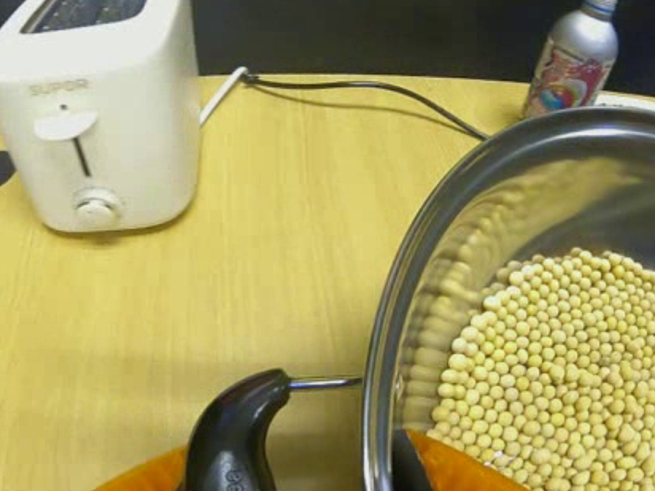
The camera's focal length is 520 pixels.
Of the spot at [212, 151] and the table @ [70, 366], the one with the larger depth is the spot at [212, 151].
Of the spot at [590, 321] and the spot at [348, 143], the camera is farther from the spot at [348, 143].
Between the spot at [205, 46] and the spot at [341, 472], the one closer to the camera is the spot at [341, 472].
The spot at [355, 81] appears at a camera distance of 472 mm.
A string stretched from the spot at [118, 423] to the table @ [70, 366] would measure 51 mm.
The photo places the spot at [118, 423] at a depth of 252 mm.
